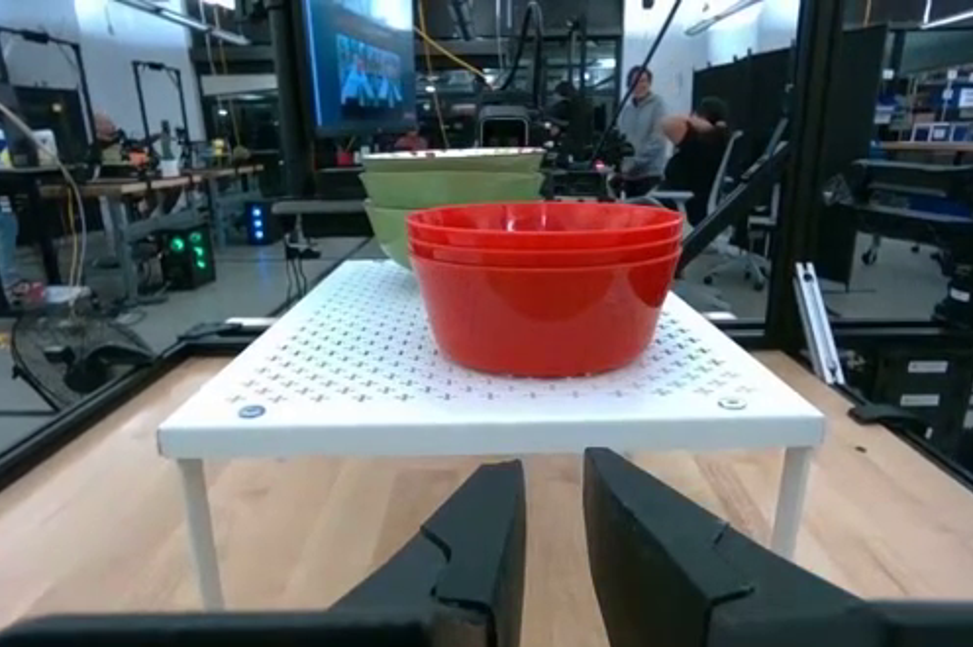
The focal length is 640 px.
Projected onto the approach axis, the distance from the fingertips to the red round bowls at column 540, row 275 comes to 14 cm.
